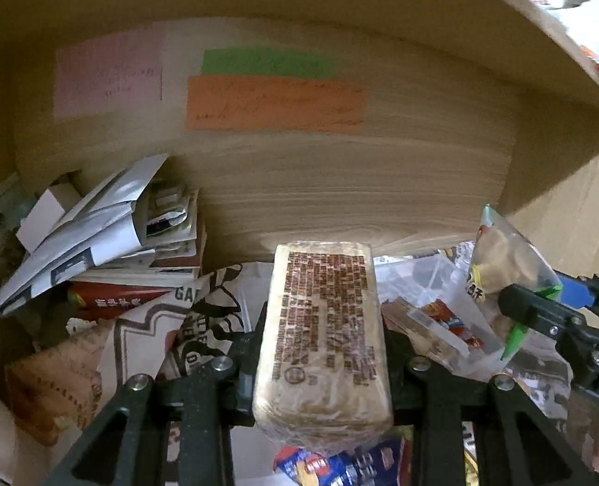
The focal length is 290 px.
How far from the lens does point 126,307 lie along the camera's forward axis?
0.246 m

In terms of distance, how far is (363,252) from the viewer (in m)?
0.106

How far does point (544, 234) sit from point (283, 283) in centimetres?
47.9

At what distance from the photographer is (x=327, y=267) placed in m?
0.100

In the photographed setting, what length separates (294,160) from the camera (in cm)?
32.8

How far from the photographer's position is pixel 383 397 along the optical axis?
0.214 feet

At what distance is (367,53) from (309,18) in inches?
3.25

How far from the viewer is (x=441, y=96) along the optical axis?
1.030 feet

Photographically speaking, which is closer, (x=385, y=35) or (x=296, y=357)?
(x=296, y=357)

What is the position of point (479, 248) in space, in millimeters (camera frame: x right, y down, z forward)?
(116, 4, 158)

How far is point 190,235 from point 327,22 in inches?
10.29

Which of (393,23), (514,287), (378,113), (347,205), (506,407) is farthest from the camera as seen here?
(347,205)

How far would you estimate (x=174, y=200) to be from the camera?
0.261 meters

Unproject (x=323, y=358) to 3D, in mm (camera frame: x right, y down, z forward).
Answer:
(6, 32, 74)

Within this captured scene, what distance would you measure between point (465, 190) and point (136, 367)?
1.687 feet

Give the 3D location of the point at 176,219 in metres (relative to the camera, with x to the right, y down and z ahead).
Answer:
(-0.108, -0.020, 0.233)

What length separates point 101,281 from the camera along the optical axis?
241 millimetres

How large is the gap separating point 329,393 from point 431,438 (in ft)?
0.095

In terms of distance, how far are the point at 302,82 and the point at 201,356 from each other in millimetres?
312

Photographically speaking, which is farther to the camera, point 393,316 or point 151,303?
point 393,316

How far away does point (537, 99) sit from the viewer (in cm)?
30.5

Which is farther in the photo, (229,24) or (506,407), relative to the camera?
(229,24)

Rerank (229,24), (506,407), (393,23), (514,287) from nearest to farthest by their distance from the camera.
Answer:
(506,407) → (514,287) → (393,23) → (229,24)
